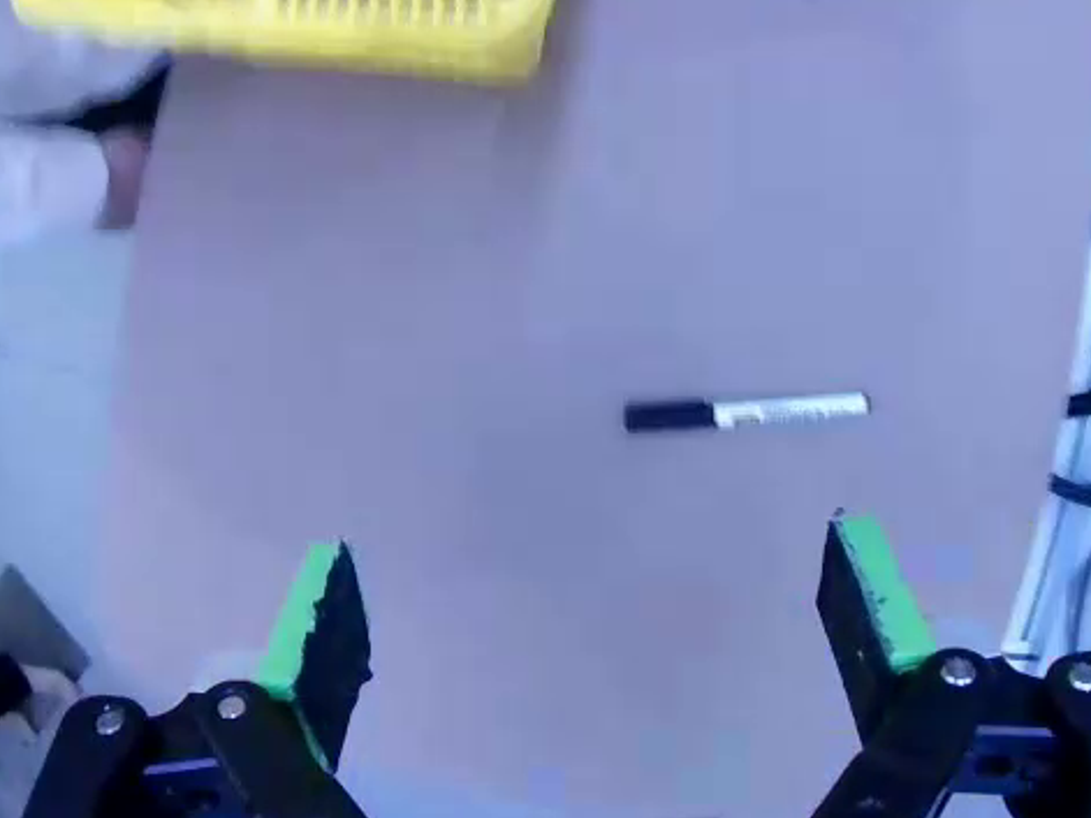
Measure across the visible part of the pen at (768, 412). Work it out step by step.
True span ~ 13.8 cm
Edge pixels: (623, 418), (866, 408)
Span in pixels = sqrt((866 - 623)**2 + (418 - 408)**2) = 243 px
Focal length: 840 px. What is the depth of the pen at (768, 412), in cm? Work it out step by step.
Distance = focal length * true span / span in pixels = 840 * 13.8 / 243 = 47.7 cm
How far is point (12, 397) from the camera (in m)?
1.479
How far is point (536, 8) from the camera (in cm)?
28.7
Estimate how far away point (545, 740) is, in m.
0.464
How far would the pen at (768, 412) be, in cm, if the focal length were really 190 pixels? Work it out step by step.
Distance = focal length * true span / span in pixels = 190 * 13.8 / 243 = 10.8 cm
